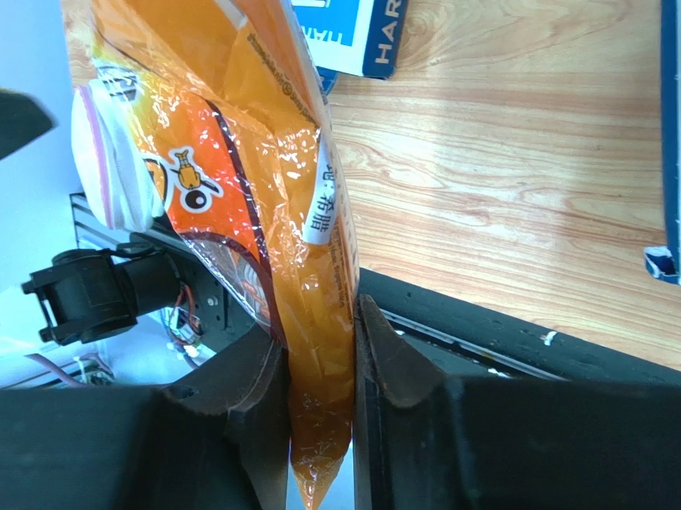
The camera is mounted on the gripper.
Query: How far into the scene is the held orange bag at (225, 181), counting from the camera in cm? Round it.
Result: 9 cm
Query: Find the distance between the spot at (94, 354) and the camera. Report lengths in cm. Round it.
Result: 79 cm
Query: How distant is the spot at (396, 303) from the held orange bag at (225, 181) in cm? Round it.
Result: 28 cm
Query: Which lies at the greater depth: the spot at (257, 274) or the spot at (452, 272)?
Result: the spot at (452, 272)
